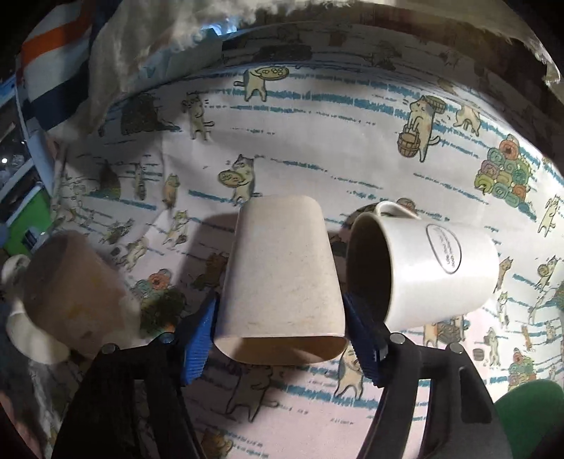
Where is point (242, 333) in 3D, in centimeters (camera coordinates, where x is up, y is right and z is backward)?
(-4.0, -1.7, -8.5)

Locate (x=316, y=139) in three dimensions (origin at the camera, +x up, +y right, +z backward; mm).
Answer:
(78, 27, -158)

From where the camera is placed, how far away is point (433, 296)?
9.7 cm

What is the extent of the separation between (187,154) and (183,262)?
0.112m

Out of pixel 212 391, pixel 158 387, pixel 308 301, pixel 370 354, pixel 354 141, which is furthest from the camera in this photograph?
pixel 354 141

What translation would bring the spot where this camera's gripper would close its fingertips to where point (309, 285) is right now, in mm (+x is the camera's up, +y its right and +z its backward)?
(14, 12, 29)

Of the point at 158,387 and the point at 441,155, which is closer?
the point at 158,387

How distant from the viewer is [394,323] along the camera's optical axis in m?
0.102

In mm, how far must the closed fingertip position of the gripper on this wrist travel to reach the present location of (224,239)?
107

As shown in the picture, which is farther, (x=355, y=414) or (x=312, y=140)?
(x=312, y=140)

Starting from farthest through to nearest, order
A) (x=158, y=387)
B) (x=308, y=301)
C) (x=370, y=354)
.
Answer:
(x=308, y=301), (x=370, y=354), (x=158, y=387)

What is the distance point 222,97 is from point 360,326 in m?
0.197

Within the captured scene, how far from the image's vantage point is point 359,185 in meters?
0.170

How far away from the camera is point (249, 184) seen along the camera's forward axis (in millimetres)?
201

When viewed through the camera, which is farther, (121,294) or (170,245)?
(170,245)

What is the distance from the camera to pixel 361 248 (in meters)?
0.163

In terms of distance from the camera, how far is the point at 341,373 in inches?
4.99

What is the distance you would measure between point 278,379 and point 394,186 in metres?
0.172

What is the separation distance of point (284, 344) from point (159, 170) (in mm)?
232

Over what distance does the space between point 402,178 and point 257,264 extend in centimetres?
13.4

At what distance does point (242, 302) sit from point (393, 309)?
3.00 inches

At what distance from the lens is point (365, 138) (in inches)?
5.73

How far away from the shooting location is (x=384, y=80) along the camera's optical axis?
116 millimetres

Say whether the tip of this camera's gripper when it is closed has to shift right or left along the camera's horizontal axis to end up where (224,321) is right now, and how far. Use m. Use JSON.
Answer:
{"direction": "left", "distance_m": 0.028}

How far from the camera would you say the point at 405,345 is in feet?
0.221

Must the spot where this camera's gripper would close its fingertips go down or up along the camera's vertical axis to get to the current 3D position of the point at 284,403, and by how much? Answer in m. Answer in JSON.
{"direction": "down", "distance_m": 0.073}

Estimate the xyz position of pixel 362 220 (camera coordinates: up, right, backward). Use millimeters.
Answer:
(12, 56, -143)
